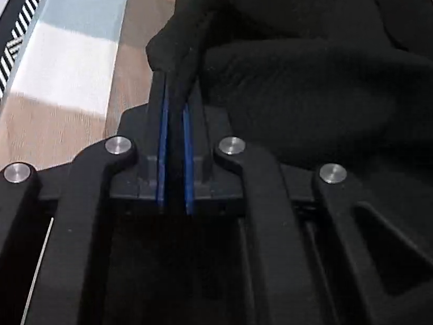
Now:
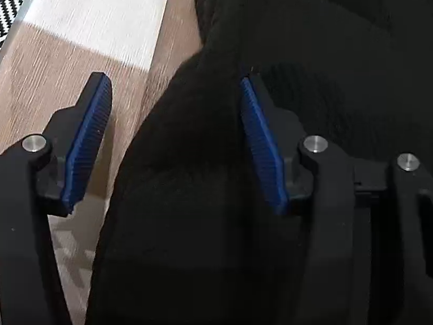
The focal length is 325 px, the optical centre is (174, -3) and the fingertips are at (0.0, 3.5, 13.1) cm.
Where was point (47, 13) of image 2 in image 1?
[29, 83]
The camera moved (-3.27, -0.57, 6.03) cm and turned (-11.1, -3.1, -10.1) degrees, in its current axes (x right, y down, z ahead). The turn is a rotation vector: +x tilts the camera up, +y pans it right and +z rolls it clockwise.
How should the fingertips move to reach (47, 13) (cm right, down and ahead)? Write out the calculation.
Same point in image 1: (29, 83)
Lens distortion: too large to triangulate
Estimated depth: about 16.5 cm
Right of the camera: about -6.8 cm
Down from the camera: about 0.9 cm
Offset = (right, down, depth) - fingertips = (-6.8, 0.9, 16.5) - (0.0, 3.5, 13.1) = (-6.8, -2.6, 3.4) cm
Would closing now pinch that exact spot? no
